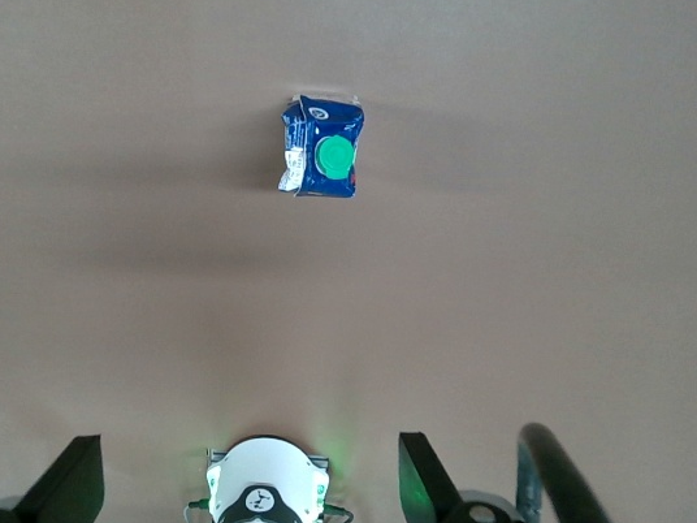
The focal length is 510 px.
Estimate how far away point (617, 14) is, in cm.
54.2
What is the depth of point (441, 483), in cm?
11.8
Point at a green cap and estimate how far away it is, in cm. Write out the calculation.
Pixel: (334, 151)
Endpoints: (334, 135), (334, 178)
Span in pixels = 178 - 135 = 43 px
Real span ≈ 3.4 cm
Depth = focal length × real span / span in pixels = 510 × 3.4 / 43 = 40.3 cm
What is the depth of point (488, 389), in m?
0.710
